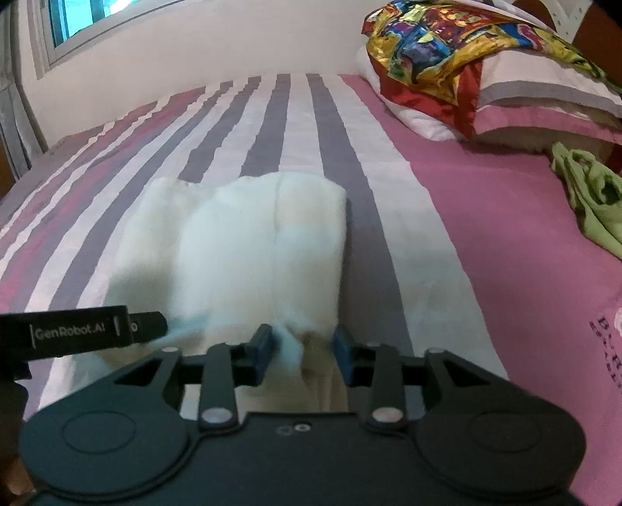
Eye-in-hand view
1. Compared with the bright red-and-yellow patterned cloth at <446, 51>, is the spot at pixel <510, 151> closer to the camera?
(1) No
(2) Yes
1
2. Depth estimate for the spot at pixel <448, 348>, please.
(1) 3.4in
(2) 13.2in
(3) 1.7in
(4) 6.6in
4
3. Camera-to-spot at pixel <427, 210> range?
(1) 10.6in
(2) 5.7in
1
